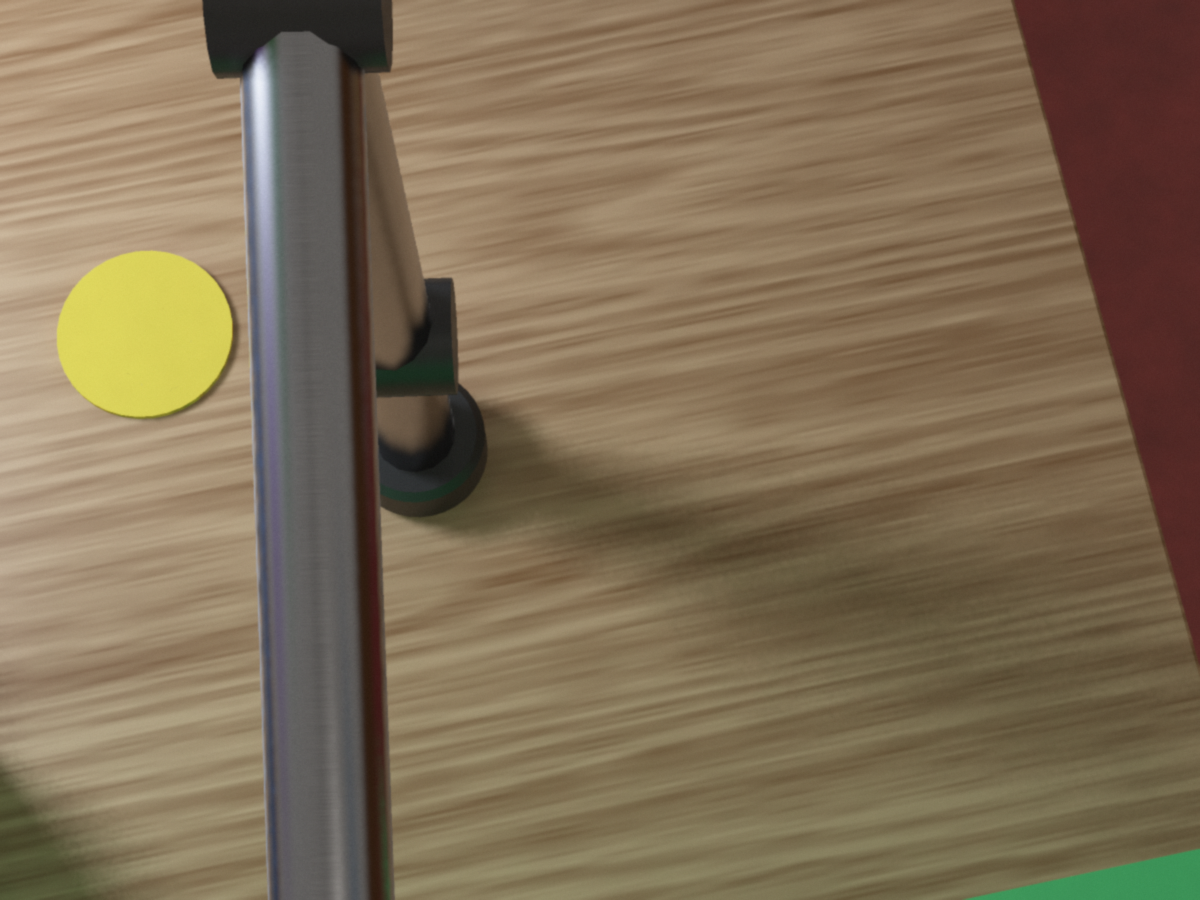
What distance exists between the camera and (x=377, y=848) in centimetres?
92.8

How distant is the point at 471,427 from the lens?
1.447 m

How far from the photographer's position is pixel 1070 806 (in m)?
1.422

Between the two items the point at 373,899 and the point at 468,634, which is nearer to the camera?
the point at 373,899

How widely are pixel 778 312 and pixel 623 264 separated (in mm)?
84

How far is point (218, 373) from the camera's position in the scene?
1489 mm

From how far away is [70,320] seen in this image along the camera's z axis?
149.9cm

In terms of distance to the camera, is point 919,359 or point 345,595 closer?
point 345,595

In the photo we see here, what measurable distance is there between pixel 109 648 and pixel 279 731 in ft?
1.786

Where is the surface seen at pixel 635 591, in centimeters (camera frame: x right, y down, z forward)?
(1.8, 7.1, 145.7)

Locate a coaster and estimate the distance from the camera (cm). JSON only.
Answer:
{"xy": [145, 334], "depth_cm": 149.6}

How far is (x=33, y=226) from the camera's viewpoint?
1.519m

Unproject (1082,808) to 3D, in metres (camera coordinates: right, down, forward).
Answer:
(0.235, 0.175, 1.422)

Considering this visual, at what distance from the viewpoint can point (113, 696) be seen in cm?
144.5

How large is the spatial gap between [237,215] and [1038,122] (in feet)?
1.384

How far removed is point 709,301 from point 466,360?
0.422 feet

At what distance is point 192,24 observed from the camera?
5.091 feet

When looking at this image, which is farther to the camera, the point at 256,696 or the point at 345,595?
the point at 256,696
